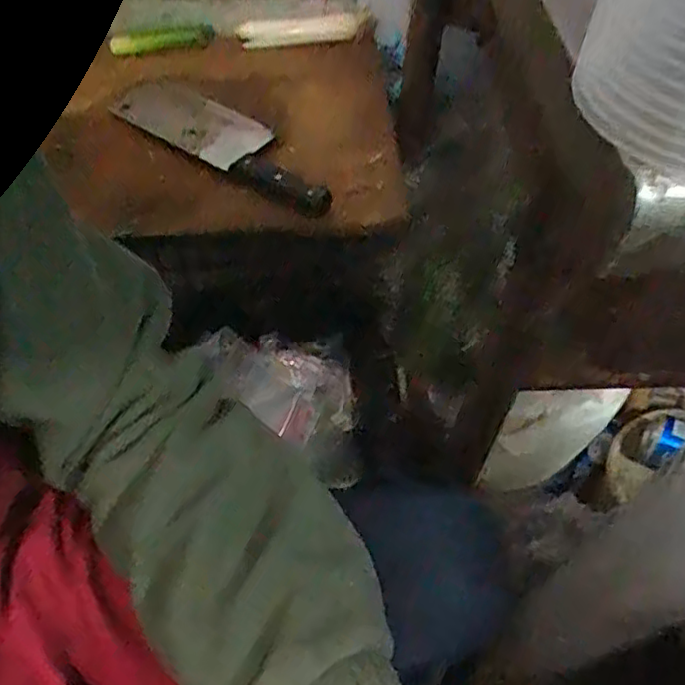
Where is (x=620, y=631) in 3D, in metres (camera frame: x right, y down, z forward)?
(0.310, 0.323, 0.721)

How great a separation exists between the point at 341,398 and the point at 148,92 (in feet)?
1.340

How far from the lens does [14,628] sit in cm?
38.5

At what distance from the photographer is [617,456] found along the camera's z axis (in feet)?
2.727

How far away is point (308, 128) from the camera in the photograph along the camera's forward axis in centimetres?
72.9

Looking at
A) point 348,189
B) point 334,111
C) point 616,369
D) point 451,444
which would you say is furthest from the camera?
point 451,444

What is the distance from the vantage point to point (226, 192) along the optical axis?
64.3 centimetres

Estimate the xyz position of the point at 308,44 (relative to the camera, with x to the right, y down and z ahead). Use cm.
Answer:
(-4.1, -35.2, 76.3)

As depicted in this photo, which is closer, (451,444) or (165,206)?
(165,206)

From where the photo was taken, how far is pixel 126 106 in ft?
2.331

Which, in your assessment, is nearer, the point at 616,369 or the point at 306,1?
the point at 616,369

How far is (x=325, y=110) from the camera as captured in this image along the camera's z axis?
73.2 centimetres

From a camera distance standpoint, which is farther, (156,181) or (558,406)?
(558,406)

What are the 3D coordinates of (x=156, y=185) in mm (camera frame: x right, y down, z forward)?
(-197, -167, 685)

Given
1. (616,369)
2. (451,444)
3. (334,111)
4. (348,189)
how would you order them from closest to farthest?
1. (616,369)
2. (348,189)
3. (334,111)
4. (451,444)

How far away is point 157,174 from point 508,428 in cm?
51.3

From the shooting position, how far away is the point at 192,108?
696 millimetres

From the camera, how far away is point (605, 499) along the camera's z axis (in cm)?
79.7

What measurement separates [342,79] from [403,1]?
0.117 meters

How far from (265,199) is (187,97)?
7.27 inches

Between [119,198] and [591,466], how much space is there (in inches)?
27.19

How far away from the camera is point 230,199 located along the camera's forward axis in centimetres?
63.9

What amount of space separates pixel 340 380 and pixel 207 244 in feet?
0.653
